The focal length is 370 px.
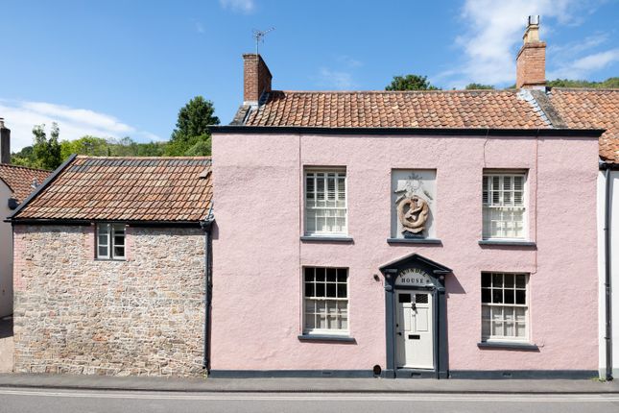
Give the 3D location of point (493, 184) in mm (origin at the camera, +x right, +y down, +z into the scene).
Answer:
(5669, -664, 11359)

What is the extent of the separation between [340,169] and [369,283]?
3613mm

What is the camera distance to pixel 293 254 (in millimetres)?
11328

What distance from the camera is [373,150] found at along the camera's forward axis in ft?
37.1

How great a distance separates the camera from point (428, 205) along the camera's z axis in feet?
37.0

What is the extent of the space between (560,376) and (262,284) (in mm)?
9202

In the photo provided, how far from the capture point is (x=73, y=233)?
11.7 m

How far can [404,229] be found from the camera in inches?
442

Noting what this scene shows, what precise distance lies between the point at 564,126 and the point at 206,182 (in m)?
11.5

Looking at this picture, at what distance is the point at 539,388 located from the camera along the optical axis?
1029 cm

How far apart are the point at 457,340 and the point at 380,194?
4.90 m

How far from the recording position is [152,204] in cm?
1185

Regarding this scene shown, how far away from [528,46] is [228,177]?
37.3 ft

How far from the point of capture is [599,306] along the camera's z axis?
35.5 ft

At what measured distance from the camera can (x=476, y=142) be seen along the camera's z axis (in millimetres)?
11164

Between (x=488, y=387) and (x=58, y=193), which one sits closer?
(x=488, y=387)

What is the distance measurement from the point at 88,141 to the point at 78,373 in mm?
68742

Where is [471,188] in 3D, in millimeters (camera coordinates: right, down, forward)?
(4880, -534, 11109)

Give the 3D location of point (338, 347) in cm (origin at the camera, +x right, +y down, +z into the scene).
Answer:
(87, 424, 1112)
